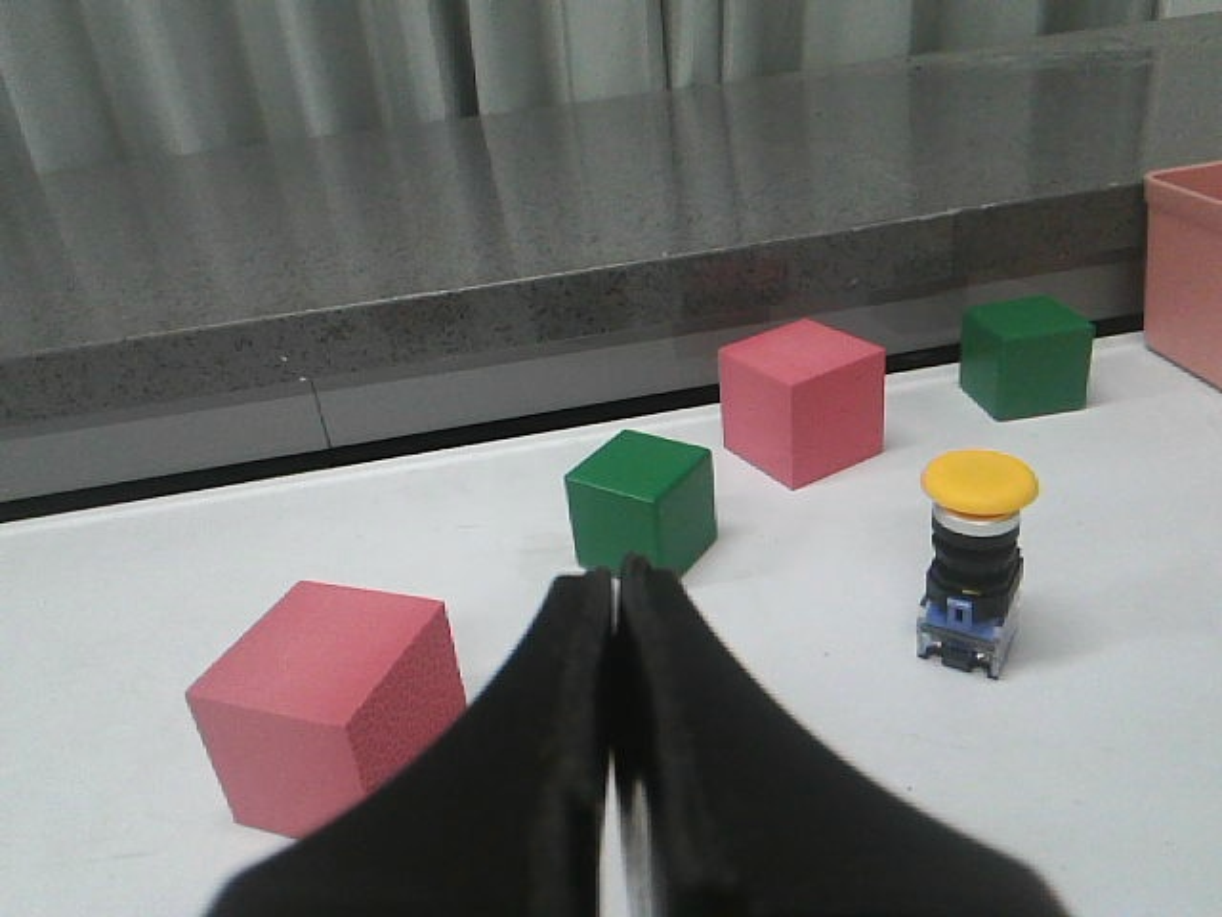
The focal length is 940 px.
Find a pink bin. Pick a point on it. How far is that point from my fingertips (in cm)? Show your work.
Where the fingertips would meet: pixel (608, 687), depth ≈ 11.6 cm
Pink bin: pixel (1180, 195), depth ≈ 49.2 cm
Ahead = object depth − fingertip depth = 49.2 − 11.6 = 37.6 cm
Right of the fingertips ≈ 29.5 cm
Down from the fingertips ≈ -14.9 cm
Straight-line distance = √(ahead² + right² + down²) = √(37.6² + 29.5² + (-14.9)²) = 50.1 cm
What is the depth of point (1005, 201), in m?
0.52
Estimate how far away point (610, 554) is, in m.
0.41
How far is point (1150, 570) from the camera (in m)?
0.38
